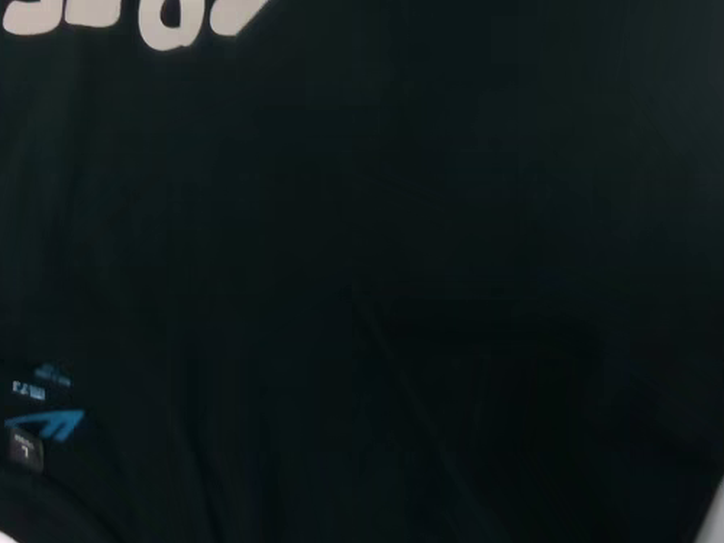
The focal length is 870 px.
- Estimate how far from the lens the surface at (698, 160) is.
- 20.8 cm
- Of the surface at (407, 306) and the surface at (13, 342), is the latter farther from the camera?
- yes
- Say the depth of the surface at (99, 448).
- 29.4 cm
- Is the surface at (322, 429) in front of the surface at (655, 514), as seen from the camera?
- no
- Checking: how far is the surface at (313, 304) from my camera right now?
- 25.9 cm
- I need the actual distance from the surface at (698, 160) to the surface at (313, 304), not the on-screen one.
- 11.3 cm
